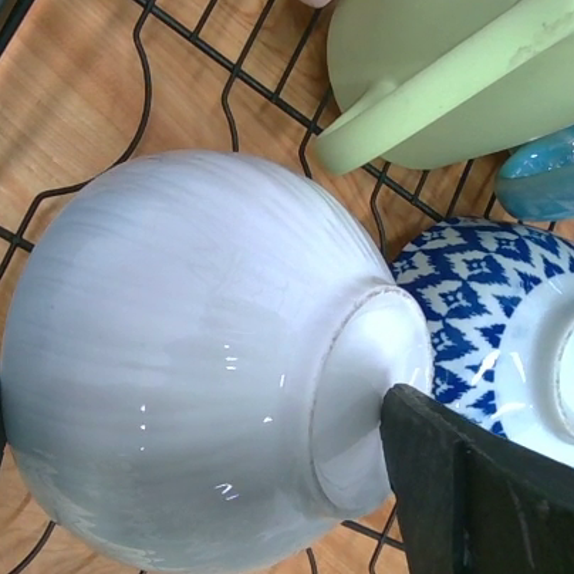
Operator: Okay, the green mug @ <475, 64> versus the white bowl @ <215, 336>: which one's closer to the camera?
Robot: The white bowl.
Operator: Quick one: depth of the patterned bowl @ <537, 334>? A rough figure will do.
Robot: Around 20 centimetres.
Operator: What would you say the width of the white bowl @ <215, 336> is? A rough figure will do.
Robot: Around 9 centimetres.
